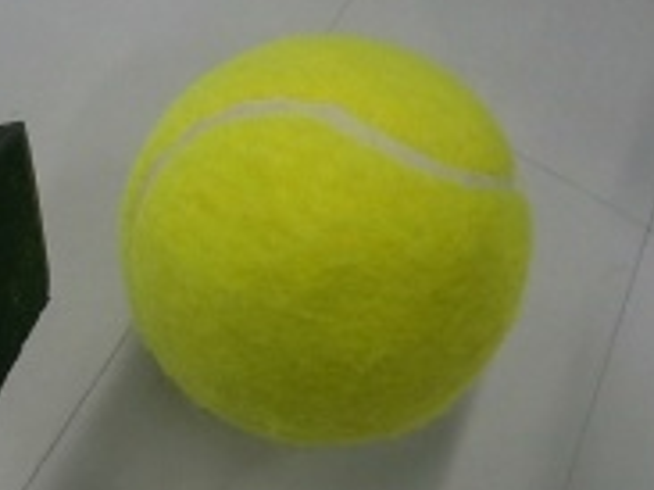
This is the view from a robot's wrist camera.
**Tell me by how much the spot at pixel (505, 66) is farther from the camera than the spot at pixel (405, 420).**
About 8.7 cm

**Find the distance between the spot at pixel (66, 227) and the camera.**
About 15.4 cm

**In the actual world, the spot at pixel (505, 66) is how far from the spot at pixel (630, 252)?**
About 5.7 cm

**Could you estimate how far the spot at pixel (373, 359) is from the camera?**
About 10.3 cm

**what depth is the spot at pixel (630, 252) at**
About 18.6 cm

